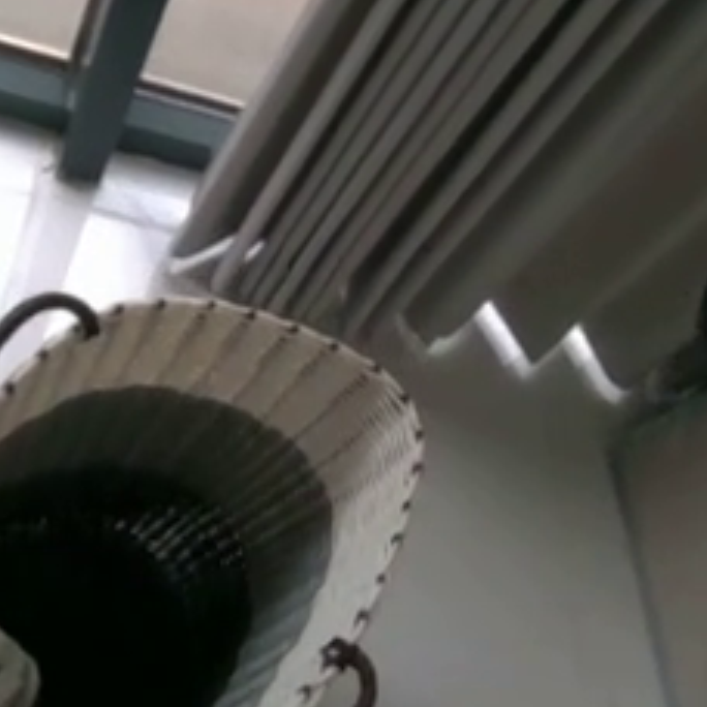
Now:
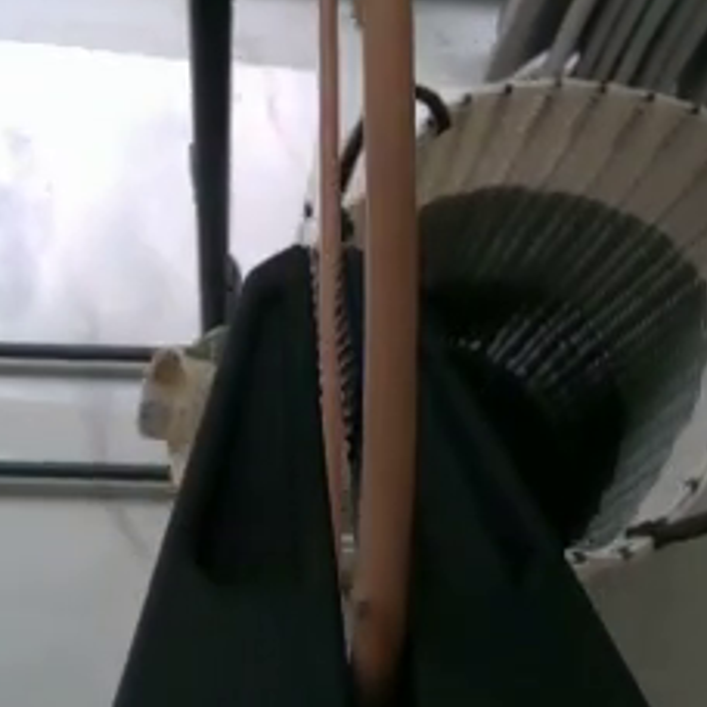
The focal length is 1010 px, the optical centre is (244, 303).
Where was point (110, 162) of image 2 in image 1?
out of view
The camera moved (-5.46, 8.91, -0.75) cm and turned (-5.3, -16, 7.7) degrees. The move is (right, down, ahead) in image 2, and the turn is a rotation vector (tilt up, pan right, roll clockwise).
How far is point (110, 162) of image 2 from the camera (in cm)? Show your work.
Same point in image 1: out of view, so can't triangulate
Depth by eye ≈ 126.5 cm
